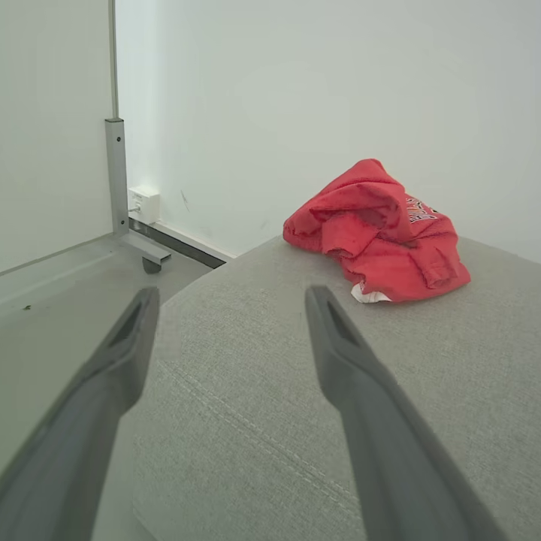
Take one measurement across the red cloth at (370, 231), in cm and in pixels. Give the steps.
Actual size ≈ 16.3 cm
Opposite edges: (321, 191), (445, 292)
Size in pixels = √((445 − 321)² + (292 − 191)²) = 160 px
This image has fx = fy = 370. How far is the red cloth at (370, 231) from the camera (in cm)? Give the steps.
Depth = focal length × actual size ÷ size in pixels = 370 × 16.3 ÷ 160 = 37.7 cm
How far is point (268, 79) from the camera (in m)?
0.776
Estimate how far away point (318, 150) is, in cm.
76.3
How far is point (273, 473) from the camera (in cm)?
25.3
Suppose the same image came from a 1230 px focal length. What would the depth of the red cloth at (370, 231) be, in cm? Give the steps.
Depth = focal length × actual size ÷ size in pixels = 1230 × 16.3 ÷ 160 = 125.3 cm
